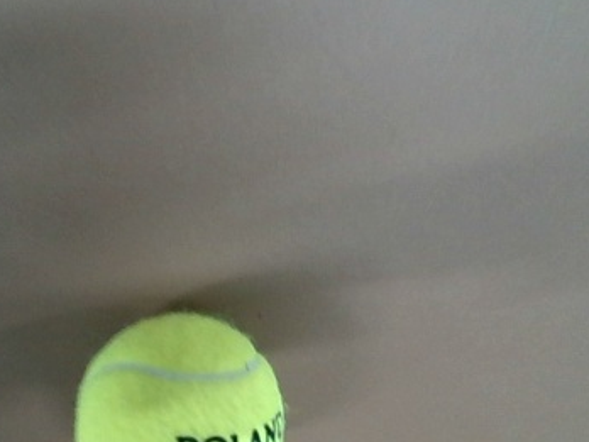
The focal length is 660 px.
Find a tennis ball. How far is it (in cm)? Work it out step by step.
Position in the image: (180, 403)
Edges: (75, 425), (283, 425)
Size in the image = 283 - 75 = 208 px
Real size ≈ 6.3 cm
Depth = focal length · real size / size in the image = 660 · 6.3 / 208 = 20.0 cm
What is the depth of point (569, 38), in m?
0.198
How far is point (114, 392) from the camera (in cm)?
19.0
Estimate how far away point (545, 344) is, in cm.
24.3
